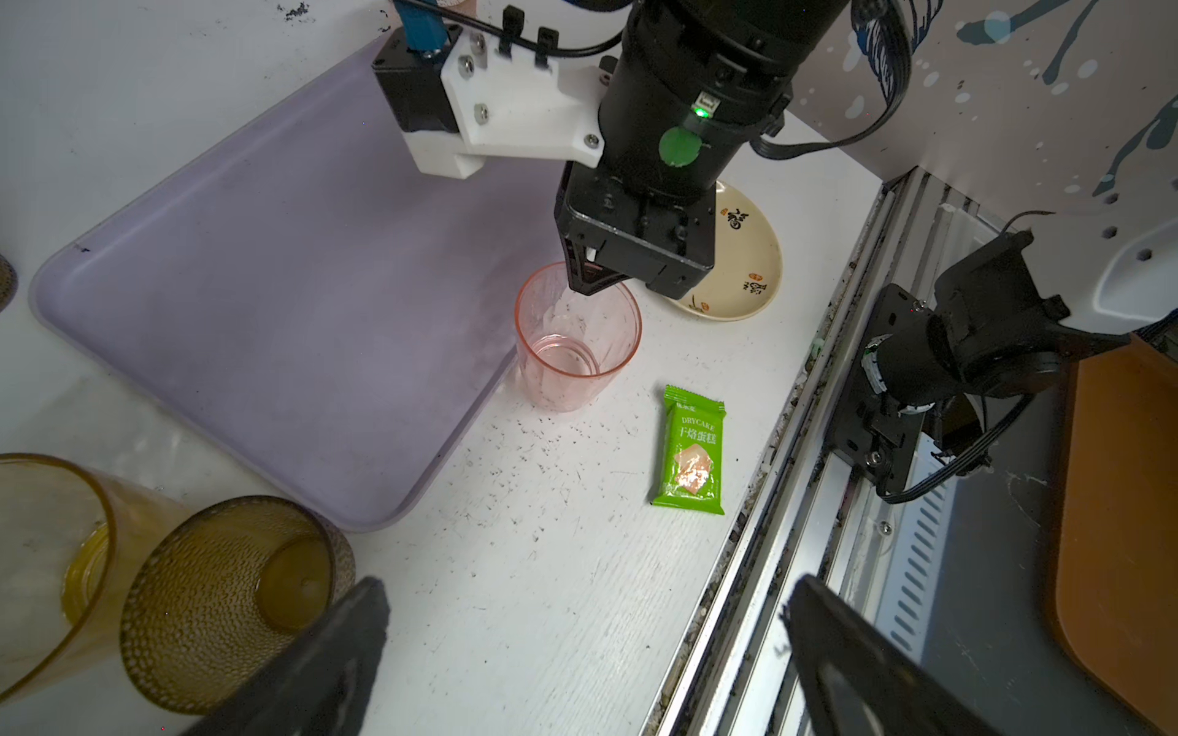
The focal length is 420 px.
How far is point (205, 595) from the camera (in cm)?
19.7
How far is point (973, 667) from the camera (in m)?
0.30
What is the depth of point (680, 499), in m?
0.29
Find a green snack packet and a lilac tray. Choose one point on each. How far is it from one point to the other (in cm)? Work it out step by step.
Green snack packet: pixel (692, 452), depth: about 30.2 cm
Lilac tray: pixel (267, 279), depth: about 29.2 cm
Gap across the image: about 32.3 cm
Depth gap = 30.2 - 29.2 = 1.0 cm
Distance = sqrt(gap across the image^2 + depth gap^2) = sqrt(32.3^2 + 1.0^2) = 32.3 cm
